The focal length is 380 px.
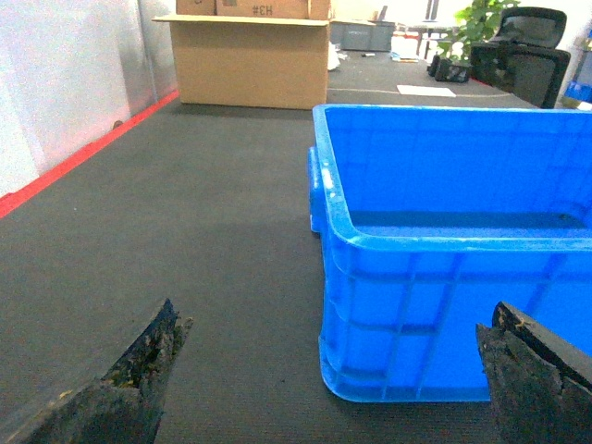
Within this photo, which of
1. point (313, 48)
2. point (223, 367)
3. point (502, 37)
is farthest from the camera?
point (502, 37)

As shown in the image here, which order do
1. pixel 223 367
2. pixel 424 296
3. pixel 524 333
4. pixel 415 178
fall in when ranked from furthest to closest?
pixel 415 178, pixel 223 367, pixel 424 296, pixel 524 333

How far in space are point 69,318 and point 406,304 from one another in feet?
1.17

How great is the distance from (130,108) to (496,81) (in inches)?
66.20

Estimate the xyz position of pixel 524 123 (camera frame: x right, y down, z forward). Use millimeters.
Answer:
(304, -150, 516)

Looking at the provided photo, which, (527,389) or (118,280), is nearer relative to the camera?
(527,389)

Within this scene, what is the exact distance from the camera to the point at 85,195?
0.65 metres

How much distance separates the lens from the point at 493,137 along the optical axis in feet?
1.73

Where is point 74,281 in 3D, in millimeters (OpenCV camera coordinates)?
(-280, 62, 453)

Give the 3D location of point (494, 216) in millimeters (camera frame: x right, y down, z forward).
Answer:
(297, -22, 586)

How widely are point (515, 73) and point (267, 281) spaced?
1828mm

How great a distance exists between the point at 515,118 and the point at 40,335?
63.3cm

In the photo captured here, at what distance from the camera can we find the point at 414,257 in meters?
0.24

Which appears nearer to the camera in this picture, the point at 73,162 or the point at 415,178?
the point at 415,178

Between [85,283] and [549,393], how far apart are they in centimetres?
48.9

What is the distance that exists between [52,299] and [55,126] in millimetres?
509

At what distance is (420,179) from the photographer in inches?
22.08

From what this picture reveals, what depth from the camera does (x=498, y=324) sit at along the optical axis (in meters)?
0.10

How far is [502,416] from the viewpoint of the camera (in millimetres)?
92

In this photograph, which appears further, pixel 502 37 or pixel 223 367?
pixel 502 37

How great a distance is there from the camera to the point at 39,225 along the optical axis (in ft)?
1.85

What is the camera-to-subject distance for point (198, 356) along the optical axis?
1.184ft

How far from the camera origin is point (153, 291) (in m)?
0.44
